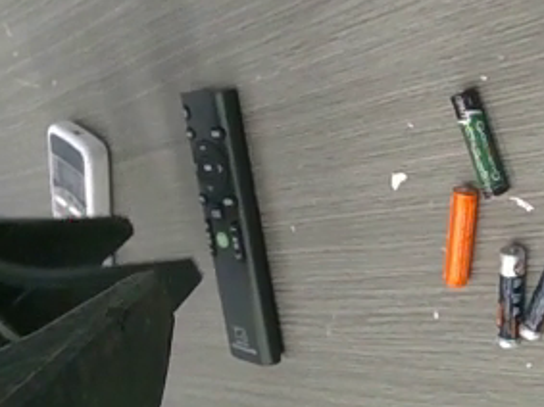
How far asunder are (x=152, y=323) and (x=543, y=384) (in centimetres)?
23.9

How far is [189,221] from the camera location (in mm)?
504

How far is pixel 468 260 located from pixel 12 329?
0.189 metres

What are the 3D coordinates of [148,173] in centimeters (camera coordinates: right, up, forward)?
(-7.3, 1.8, 52.5)

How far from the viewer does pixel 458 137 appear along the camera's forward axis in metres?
0.331

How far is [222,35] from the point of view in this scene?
1.416ft

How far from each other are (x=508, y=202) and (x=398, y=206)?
0.060 metres

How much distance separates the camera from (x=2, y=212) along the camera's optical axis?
28.38 inches

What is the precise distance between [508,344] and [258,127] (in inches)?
6.81

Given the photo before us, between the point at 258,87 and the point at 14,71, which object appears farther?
the point at 14,71

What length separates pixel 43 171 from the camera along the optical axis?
640mm

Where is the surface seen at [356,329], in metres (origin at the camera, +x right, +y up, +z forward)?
(0.043, -0.063, 0.414)

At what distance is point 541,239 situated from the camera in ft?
1.023

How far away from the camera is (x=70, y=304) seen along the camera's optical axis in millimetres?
370

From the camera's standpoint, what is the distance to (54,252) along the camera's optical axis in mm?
465

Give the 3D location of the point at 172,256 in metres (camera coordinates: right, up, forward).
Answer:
(-0.060, -0.033, 0.531)

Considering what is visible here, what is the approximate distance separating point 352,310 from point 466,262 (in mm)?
89

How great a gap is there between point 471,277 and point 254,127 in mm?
145

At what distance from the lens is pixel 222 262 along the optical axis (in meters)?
0.465
